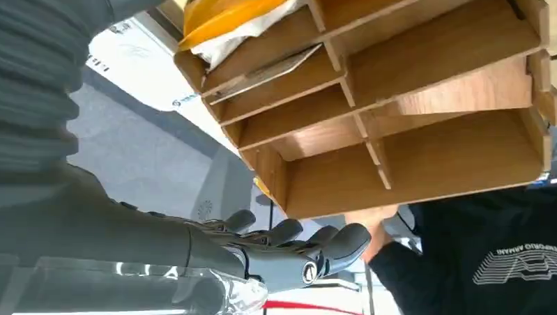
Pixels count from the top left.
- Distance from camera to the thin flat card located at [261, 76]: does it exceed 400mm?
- no
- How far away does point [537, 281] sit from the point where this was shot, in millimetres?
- About 570mm from the camera.
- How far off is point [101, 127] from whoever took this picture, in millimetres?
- The depth is 1804mm.
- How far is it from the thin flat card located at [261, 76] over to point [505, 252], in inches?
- It comes to 27.5in.
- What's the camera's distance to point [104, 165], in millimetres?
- Depth: 2197mm.
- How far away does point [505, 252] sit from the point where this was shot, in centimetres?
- Point [505, 252] sits about 62.2cm away.
